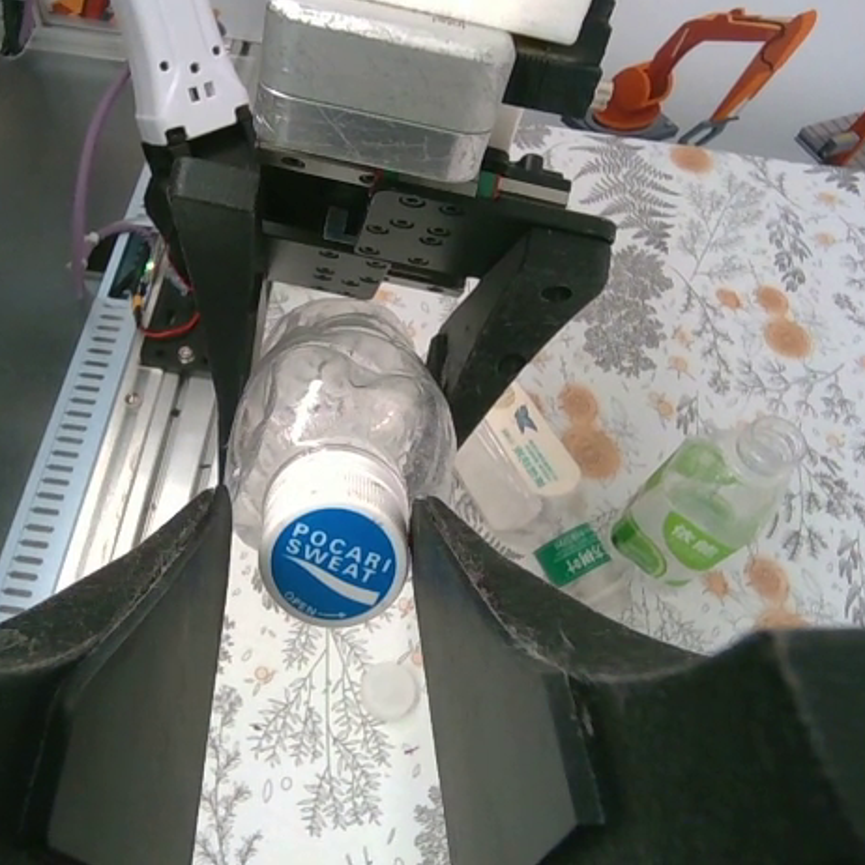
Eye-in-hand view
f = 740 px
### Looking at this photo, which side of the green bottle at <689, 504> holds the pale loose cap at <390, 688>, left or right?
Left.

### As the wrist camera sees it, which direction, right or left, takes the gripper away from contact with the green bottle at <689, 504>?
Left.

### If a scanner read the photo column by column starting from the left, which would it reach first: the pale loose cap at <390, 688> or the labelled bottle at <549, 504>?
The pale loose cap.

